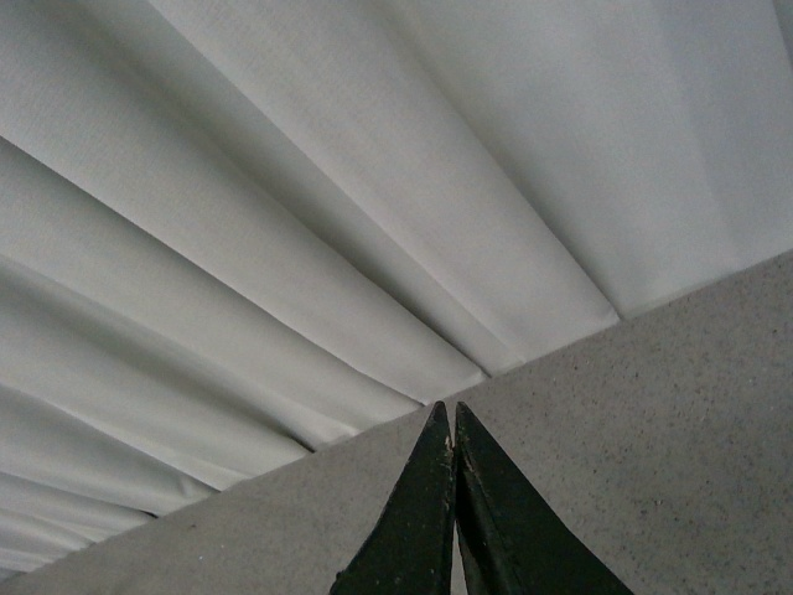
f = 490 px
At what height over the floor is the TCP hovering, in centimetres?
About 31.7 cm.

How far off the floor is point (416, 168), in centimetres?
About 25.1 cm.

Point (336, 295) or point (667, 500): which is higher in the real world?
Point (336, 295).

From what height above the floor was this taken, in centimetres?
About 39.1 cm.

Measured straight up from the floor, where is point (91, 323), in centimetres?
About 29.6 cm.

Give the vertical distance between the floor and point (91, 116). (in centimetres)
About 39.9 cm.

